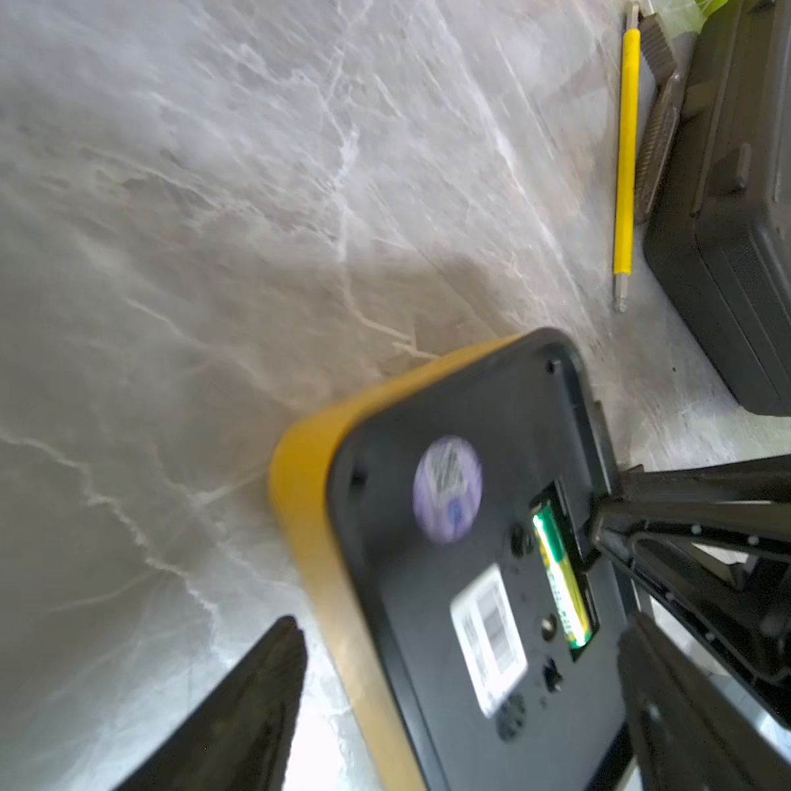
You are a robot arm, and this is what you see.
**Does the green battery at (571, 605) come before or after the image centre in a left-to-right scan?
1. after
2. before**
1.

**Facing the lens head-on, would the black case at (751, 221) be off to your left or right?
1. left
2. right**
1.

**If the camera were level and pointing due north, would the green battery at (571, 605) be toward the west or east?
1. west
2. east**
2.

